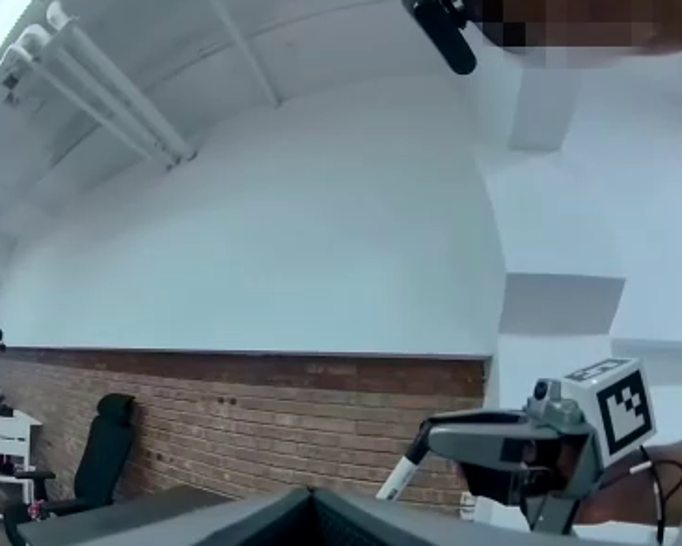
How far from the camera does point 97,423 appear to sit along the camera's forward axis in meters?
1.116

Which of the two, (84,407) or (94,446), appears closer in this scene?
(94,446)

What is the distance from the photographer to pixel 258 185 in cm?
150.3

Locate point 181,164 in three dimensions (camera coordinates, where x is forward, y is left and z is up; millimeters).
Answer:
(1846, 1094, 823)

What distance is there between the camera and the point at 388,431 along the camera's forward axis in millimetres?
949

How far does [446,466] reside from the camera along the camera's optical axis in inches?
33.36

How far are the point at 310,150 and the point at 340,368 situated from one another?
45.03 inches

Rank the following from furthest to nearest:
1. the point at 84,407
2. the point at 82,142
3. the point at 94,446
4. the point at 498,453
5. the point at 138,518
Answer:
the point at 82,142, the point at 84,407, the point at 94,446, the point at 138,518, the point at 498,453

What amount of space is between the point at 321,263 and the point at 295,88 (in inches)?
53.09

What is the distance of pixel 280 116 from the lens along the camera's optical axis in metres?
1.756

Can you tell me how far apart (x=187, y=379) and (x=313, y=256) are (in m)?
0.902

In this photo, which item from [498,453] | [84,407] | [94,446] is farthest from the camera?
[84,407]

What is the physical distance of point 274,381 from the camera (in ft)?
3.717

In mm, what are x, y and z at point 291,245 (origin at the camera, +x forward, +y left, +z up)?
(1262, 216, 128)

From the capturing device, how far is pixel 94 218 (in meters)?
1.998

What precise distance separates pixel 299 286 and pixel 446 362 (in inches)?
25.99

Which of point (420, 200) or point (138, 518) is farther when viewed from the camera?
point (420, 200)

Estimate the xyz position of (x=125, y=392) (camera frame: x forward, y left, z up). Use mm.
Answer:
(1302, 1308, -662)

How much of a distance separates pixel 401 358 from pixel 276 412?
57.6 centimetres

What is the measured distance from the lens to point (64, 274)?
182.6cm

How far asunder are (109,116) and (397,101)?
1.713 m

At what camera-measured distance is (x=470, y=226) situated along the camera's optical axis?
1.111 metres

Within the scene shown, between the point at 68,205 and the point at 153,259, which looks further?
the point at 68,205
